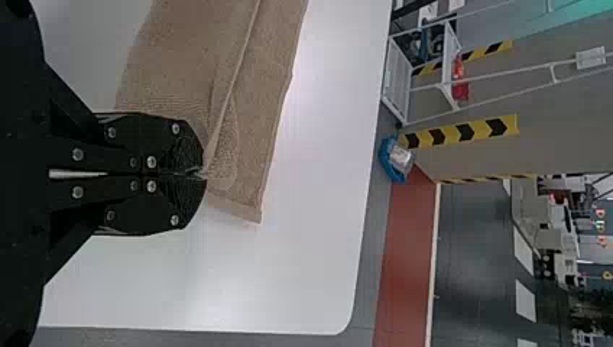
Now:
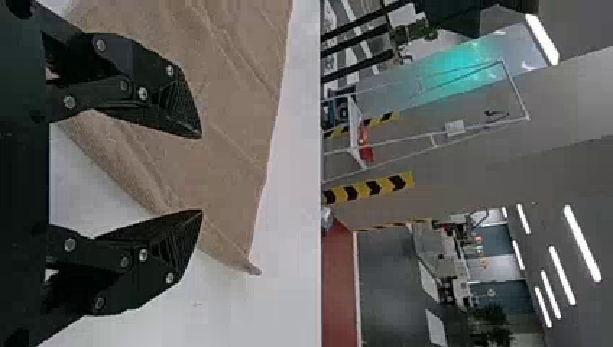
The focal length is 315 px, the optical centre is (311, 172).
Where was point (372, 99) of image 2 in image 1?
[478, 24]
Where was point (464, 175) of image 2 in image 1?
[594, 120]
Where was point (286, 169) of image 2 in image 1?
[331, 56]
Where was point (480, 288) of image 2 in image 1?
[592, 269]
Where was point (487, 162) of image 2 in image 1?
out of view
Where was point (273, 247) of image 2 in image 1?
[299, 140]
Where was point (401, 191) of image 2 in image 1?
[499, 138]
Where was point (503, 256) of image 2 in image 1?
out of view
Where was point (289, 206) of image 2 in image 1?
[329, 98]
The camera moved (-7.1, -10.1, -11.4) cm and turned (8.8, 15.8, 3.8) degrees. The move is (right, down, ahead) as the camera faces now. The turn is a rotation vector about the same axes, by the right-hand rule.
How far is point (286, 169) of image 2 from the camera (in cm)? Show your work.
Match in image 1: (331, 56)
Lens distortion: small
With the camera's turn undone = (331, 56) rotated by (-8.8, -15.8, -3.8) degrees = (238, 108)
Disparity in y = 108 - 169 = -61 px
Pixels from centre = 108 - 172 = -64 px
Depth = (focal length * move down - pixels from centre * move ahead) / disparity = (315 * (-10.1) - (-64) * (-11.4)) / (-61) = (-3181.5 - 729.6) / (-61) = -3911.1 / (-61) = 64.1 cm
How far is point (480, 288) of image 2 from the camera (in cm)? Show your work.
Match in image 1: (592, 269)
Lens distortion: small
With the camera's turn undone = (592, 269) rotated by (-8.8, -15.8, -3.8) degrees = (480, 288)
Disparity in x = 480 - 480 = 0 px, too small to triangulate
Depth: about 1199.5 cm
